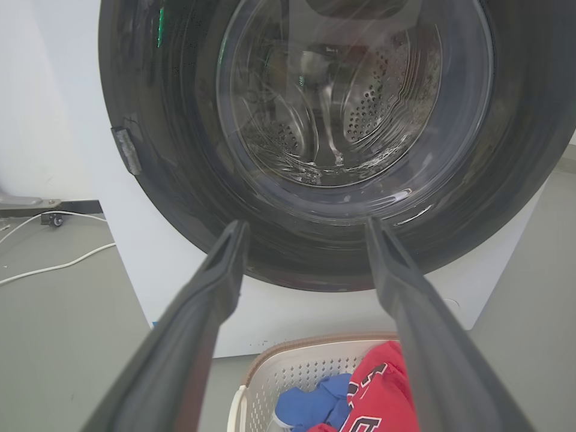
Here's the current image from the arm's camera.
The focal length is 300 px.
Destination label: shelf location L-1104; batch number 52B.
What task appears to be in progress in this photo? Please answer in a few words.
Doing laundry
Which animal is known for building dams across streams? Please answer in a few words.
The beaver
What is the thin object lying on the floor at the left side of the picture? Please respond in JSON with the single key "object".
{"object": "white cable"}
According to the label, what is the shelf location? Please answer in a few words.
L-1104
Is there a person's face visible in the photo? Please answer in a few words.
No, there is not.
Estimate the true distance between the spot at <3, 254> and the washing machine door seen at <179, 180>. Answer in a sentence.
The direct distance between the spot at <3, 254> and the washing machine door seen at <179, 180> works out to 91.6 centimeters.
What's the range from the camera to the washing machine door seen at <179, 180>? Answer in a sentence.
The distance between the lens and the washing machine door seen at <179, 180> is 33.3 centimeters.
